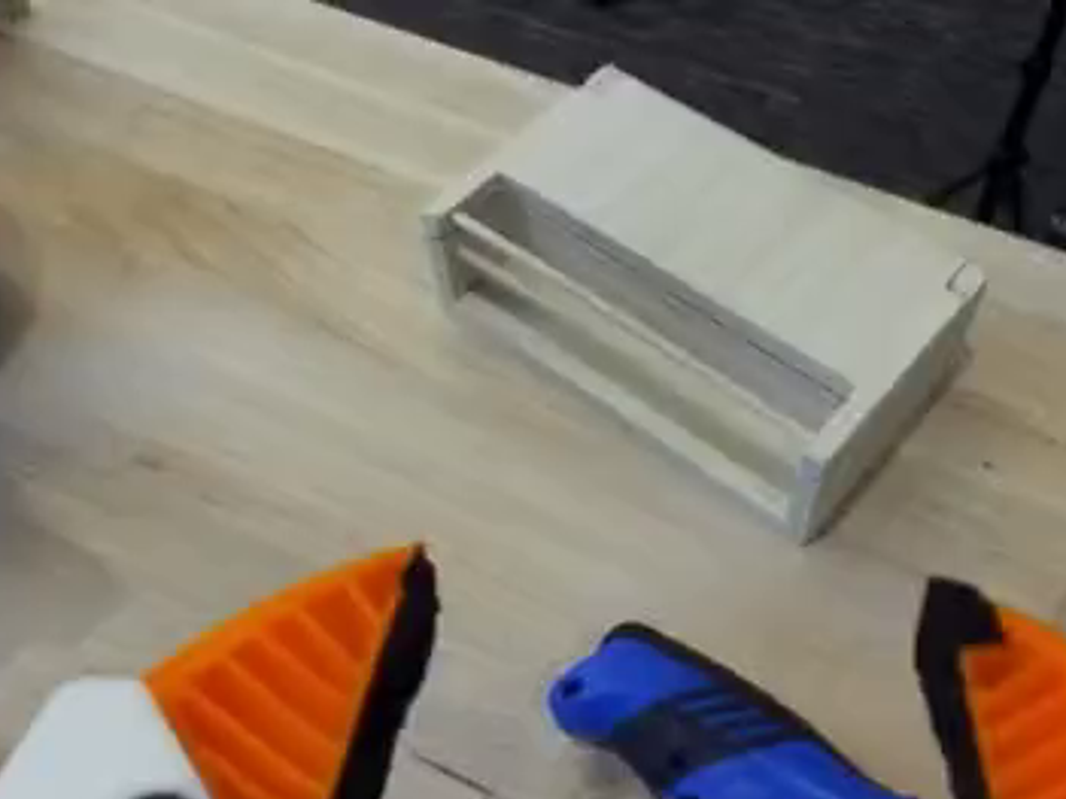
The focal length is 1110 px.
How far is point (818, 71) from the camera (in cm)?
188.1
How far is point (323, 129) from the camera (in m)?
0.517
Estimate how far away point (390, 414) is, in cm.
43.6
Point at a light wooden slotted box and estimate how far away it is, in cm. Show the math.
Location: (687, 271)
Edge pixels: (612, 411), (778, 160)
Size in the image = √((778 - 612)² + (411 - 160)²) = 301 px
Physical size ≈ 11.7 cm
Distance from the camera = focal length · physical size / size in the image = 1110 · 11.7 / 301 = 43.1 cm
